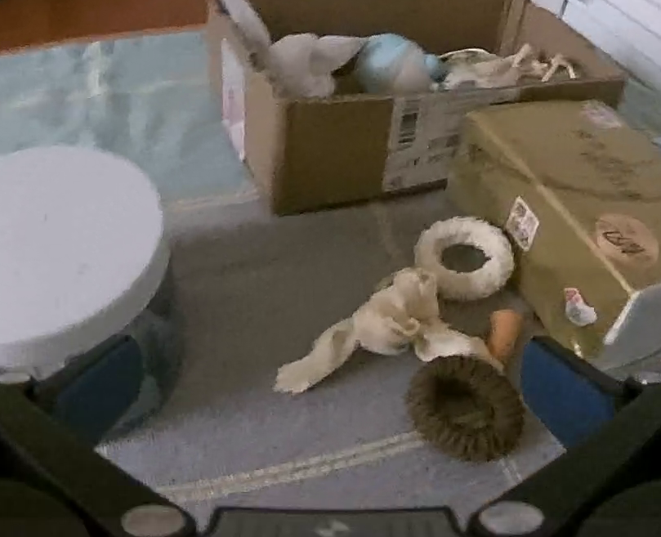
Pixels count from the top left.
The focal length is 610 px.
Input: For this photo, is the cloth-covered tabletop at 257,434 or the open cardboard box at 340,147 closer to the camera? Tell me briefly.
Output: That would be the cloth-covered tabletop.
Input: Depth estimate for the white-lidded jar at 37,252, please. A rough figure will do. Tell me briefly.
Output: 18 cm or so.
Input: What's the range from the camera to the tan wrapped package at 592,212? A rough figure will do. Tell me briefly.
Output: Somewhere near 24 cm.
Input: Would you say the spot at pixel 87,275 or the spot at pixel 655,279 is farther from the camera? Tell me briefly.
Output: The farther one is the spot at pixel 655,279.
Input: Need the camera-distance difference: the spot at pixel 37,5 minus the spot at pixel 511,318. A rough figure will do. Tell me briefly.
Output: It's 35 cm farther away.
Input: How far is the cream cloth scrap at 380,331 from where the picture was taken? A rough figure will do. Tell me briefly.
Output: It's 23 cm away.
